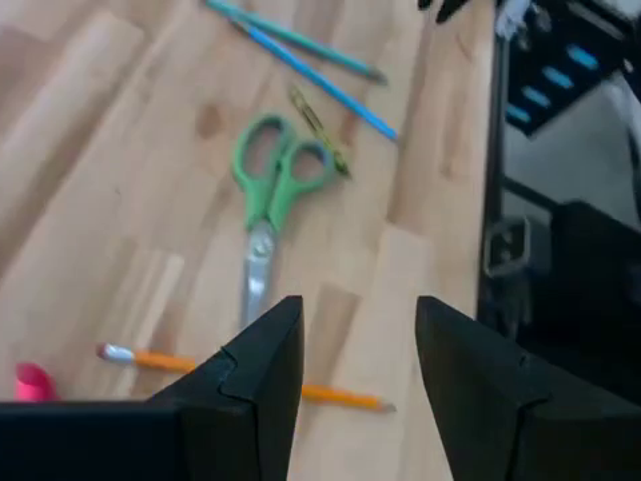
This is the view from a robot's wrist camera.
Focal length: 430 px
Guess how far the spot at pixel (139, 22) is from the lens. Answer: 0.344 meters
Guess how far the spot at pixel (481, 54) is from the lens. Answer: 0.498 meters
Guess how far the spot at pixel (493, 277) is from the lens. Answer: 0.352 meters
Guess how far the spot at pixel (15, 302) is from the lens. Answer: 0.241 meters
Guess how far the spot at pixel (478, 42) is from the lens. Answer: 0.504 meters
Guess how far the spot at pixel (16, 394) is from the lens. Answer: 0.226 meters
